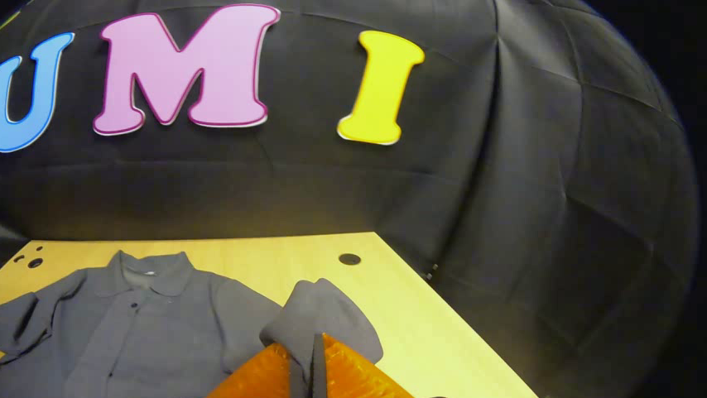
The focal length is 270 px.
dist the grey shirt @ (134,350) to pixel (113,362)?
4.4 centimetres
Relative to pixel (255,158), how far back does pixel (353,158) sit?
9.6 centimetres
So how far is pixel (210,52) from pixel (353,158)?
40.8 centimetres
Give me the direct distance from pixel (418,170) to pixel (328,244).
33.4 centimetres
